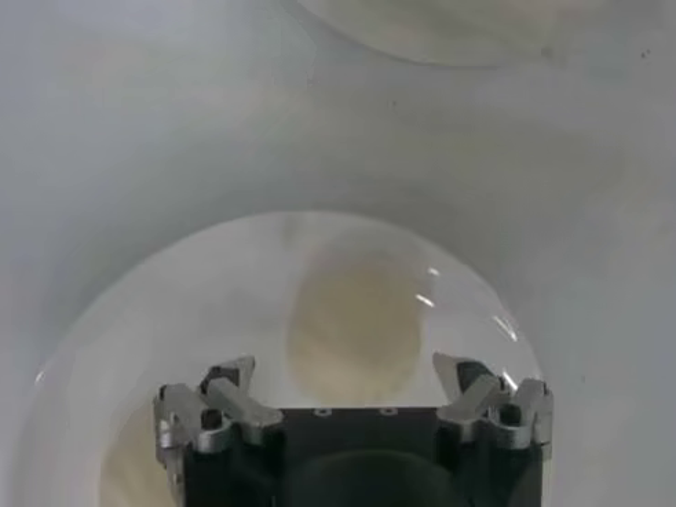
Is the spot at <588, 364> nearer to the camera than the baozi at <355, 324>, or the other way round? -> the baozi at <355, 324>
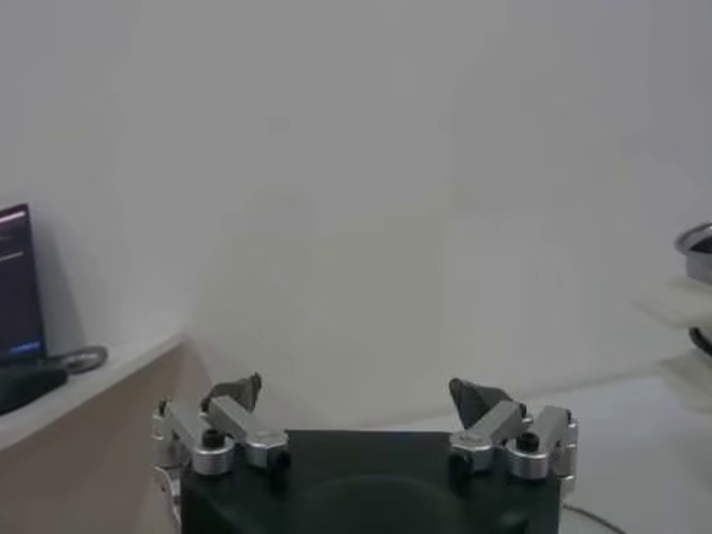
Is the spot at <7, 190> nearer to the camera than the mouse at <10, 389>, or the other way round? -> the mouse at <10, 389>
